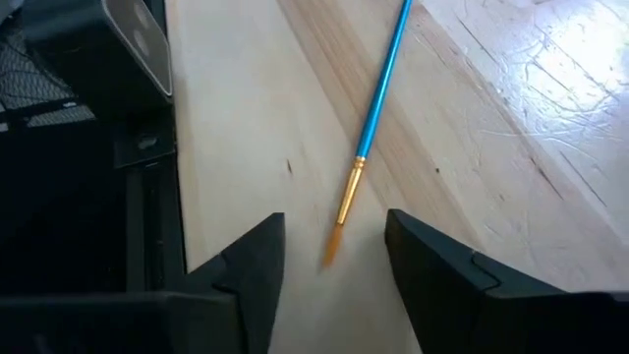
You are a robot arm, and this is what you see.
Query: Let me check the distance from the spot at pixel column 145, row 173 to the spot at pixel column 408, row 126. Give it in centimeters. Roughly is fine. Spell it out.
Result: eight centimetres
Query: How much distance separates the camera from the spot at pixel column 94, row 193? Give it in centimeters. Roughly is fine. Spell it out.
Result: nine centimetres
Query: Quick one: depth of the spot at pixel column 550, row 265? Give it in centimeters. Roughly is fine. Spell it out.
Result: eight centimetres
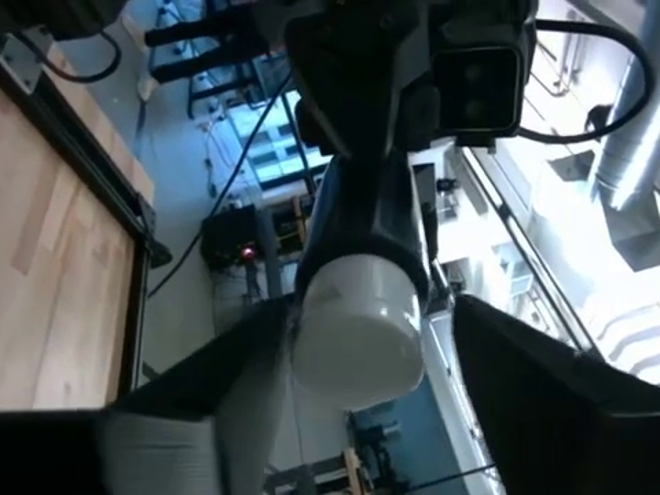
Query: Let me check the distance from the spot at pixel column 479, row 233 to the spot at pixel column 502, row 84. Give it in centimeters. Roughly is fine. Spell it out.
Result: four hundred fifty-three centimetres
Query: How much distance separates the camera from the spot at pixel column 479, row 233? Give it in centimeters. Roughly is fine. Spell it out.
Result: four hundred fifty-two centimetres
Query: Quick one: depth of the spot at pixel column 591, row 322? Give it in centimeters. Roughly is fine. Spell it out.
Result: two hundred eighty centimetres
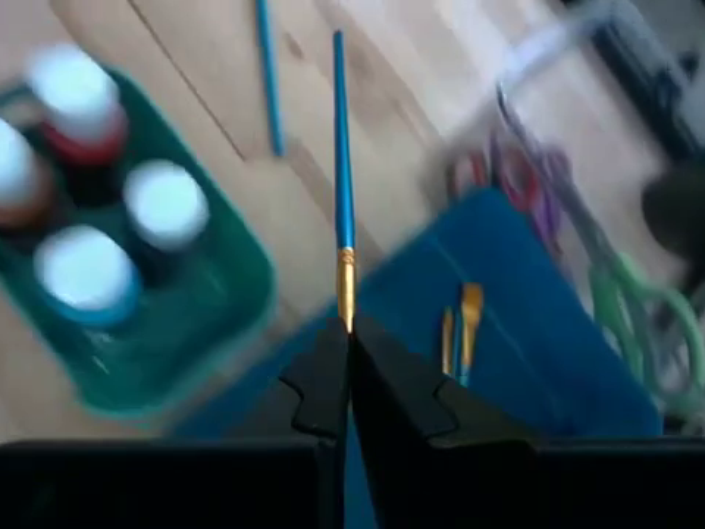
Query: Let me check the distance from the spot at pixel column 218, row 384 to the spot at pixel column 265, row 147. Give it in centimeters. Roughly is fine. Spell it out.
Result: fifteen centimetres
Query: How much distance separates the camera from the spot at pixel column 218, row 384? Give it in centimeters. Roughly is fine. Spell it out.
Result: twenty-six centimetres
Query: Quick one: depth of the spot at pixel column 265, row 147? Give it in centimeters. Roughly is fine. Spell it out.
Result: thirty-one centimetres
